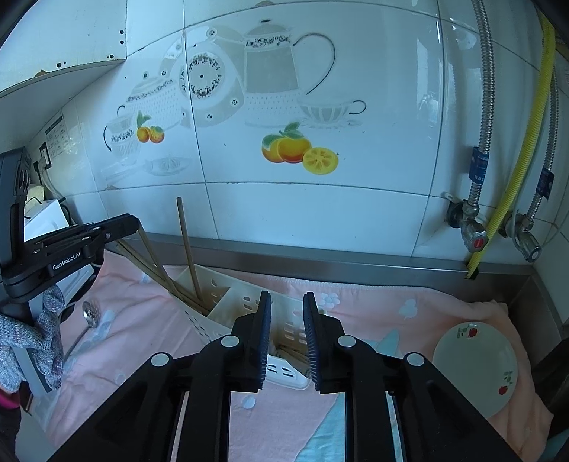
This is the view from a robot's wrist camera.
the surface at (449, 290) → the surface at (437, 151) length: 9.2 inches
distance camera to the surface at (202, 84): 9.7 inches
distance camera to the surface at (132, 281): 17.7 inches
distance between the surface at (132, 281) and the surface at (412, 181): 23.4 inches
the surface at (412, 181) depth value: 10.4 inches
